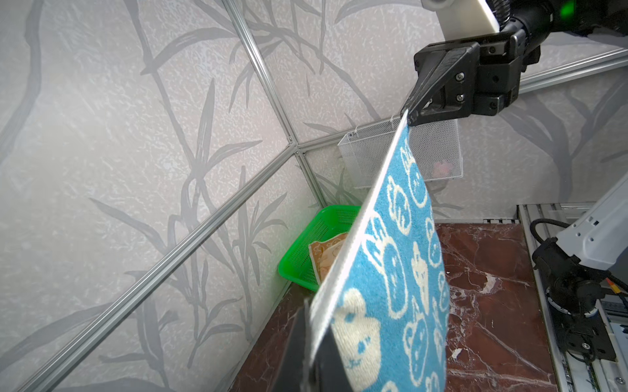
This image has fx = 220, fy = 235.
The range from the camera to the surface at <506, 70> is 8.4 inches.
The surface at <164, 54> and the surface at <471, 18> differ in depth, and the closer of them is the surface at <471, 18>.
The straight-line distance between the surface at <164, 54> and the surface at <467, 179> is 38.9 inches.
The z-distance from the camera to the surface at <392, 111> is 28.9 inches.
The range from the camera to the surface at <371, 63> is 27.2 inches.
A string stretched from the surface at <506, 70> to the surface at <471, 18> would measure 2.4 inches.
